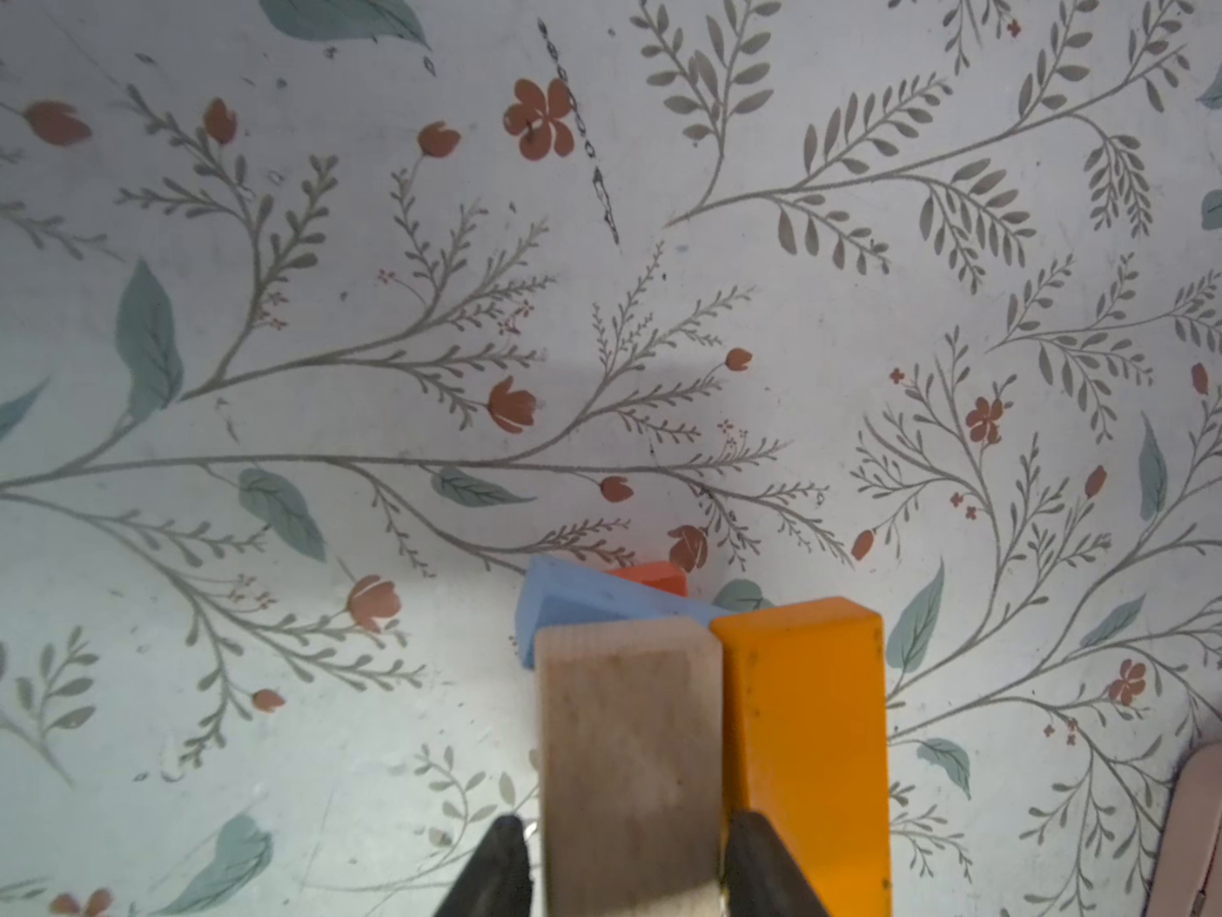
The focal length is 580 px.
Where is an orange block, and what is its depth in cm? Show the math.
Position in the image: (802, 655)
Edges: (724, 780), (887, 767)
Size in the image = sqrt((887 - 724)**2 + (780 - 767)**2) = 164 px
Physical size ~ 3.1 cm
Depth = focal length * physical size / size in the image = 580 * 3.1 / 164 = 11.0 cm
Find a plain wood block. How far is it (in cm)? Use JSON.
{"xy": [628, 677], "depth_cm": 9.2}
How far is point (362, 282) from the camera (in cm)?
12.8
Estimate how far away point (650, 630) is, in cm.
9.7
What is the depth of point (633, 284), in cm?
14.2
